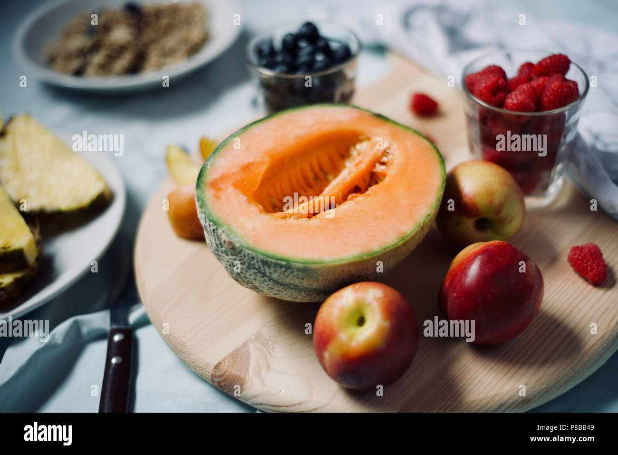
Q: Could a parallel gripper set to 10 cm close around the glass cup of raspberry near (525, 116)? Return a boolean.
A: True
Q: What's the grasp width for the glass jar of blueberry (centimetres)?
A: 7.8
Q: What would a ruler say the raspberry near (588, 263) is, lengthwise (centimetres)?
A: 2.7
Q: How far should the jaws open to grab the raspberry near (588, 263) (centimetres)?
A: 1.8
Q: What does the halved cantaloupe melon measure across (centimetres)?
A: 14.1
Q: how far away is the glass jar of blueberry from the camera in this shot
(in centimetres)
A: 52.6
